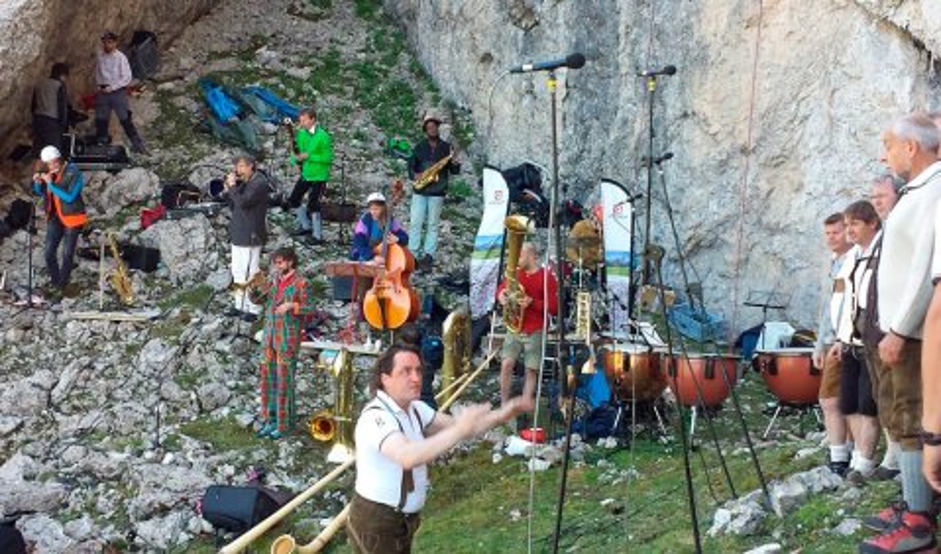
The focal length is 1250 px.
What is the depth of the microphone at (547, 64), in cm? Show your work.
Edges: (510, 68), (586, 62)
Physical span parallel to the image plane ≈ 34.6 cm
Apparent span = √((586 − 510)² + (68 − 62)²) = 76 px
Distance = focal length × physical span / apparent span = 1250 × 34.6 / 76 = 569.1 cm
